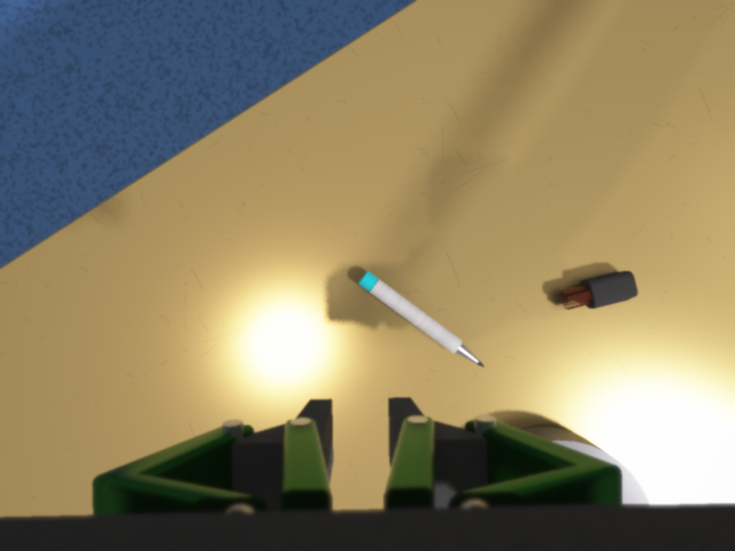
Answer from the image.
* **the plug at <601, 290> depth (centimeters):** 27.3
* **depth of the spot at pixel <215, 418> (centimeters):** 28.3
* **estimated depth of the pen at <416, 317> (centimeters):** 27.6
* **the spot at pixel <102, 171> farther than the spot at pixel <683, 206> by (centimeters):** 69.0
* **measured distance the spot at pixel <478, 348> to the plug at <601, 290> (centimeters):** 8.1
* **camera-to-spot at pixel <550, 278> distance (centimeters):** 28.7
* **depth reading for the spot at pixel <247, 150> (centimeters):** 28.6
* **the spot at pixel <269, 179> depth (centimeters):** 28.6
